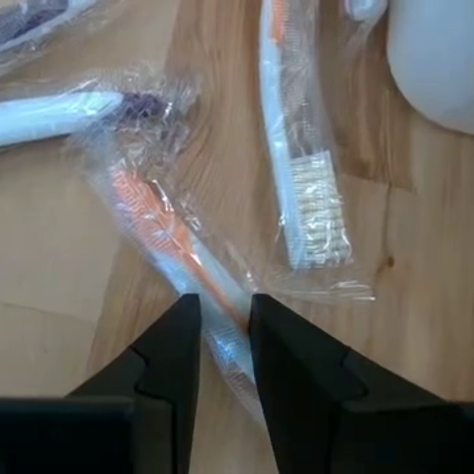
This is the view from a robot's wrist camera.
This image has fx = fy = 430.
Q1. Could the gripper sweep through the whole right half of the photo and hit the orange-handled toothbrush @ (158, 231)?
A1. no

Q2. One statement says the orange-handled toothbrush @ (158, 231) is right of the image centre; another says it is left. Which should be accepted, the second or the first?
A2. the second

